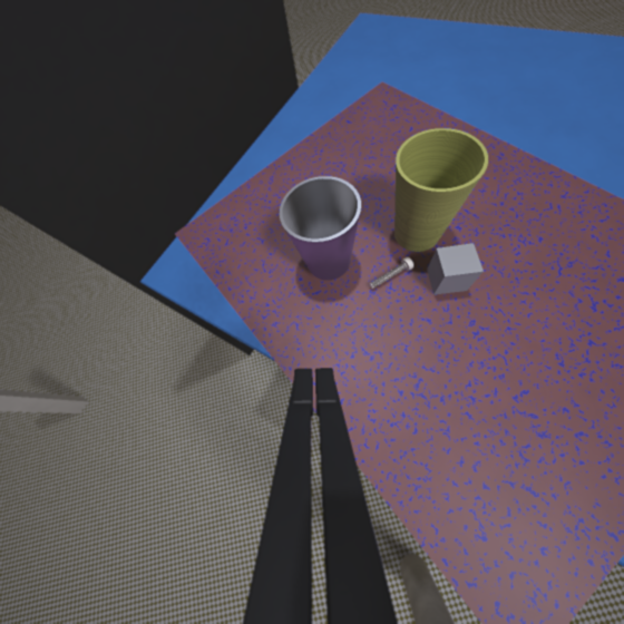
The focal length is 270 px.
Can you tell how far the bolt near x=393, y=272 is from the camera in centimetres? 32.3
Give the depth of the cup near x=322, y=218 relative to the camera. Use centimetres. 32.4
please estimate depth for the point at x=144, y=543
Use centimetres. 104.8
